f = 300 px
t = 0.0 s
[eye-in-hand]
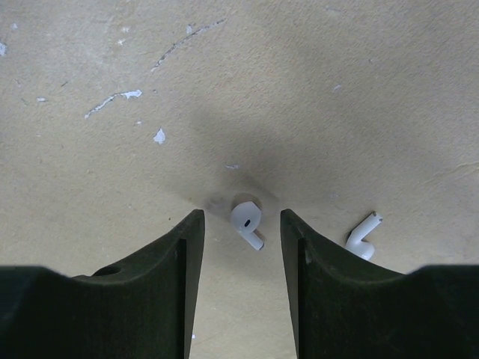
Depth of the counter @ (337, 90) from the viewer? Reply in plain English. Depth: 4.9 in.
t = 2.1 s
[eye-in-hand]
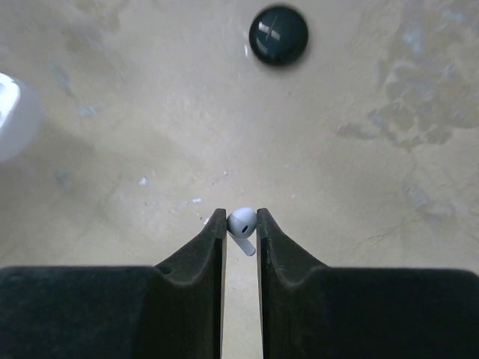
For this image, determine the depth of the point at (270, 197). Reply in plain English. That's 10.2 in.
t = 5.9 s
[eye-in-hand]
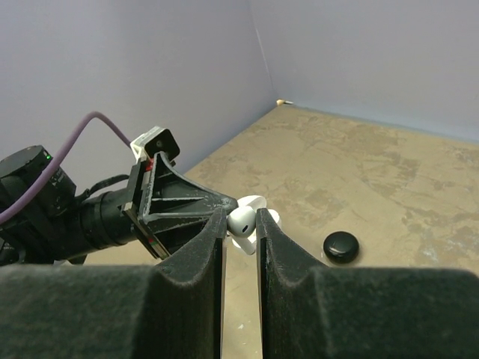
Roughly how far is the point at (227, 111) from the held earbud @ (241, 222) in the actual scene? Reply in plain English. roughly 27.4 in
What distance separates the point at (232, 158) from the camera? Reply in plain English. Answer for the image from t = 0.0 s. Its depth is about 5.6 in.
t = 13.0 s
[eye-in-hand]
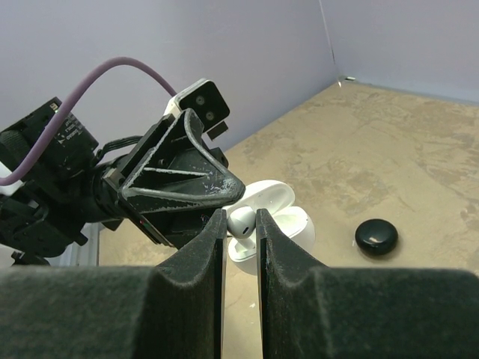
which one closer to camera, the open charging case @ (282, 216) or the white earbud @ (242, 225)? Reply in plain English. The white earbud, by the look of it.
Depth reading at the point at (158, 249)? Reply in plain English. It's 21.1 in away.
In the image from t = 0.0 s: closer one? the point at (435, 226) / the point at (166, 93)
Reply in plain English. The point at (166, 93), by the look of it.
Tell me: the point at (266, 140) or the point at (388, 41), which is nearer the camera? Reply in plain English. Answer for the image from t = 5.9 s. The point at (388, 41) is closest.
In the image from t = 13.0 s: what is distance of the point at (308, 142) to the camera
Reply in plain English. I'd estimate 23.8 in.
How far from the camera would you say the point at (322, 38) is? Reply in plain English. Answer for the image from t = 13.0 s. 29.7 in or so.
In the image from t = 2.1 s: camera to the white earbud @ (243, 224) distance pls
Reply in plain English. The camera is 5.5 in from the white earbud @ (243, 224).
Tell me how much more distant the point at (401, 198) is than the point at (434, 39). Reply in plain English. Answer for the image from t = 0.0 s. 1.6 in.
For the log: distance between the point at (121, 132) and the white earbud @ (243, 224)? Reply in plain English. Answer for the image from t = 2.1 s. About 7.2 in apart.
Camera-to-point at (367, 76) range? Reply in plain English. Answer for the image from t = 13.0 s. About 28.2 in.
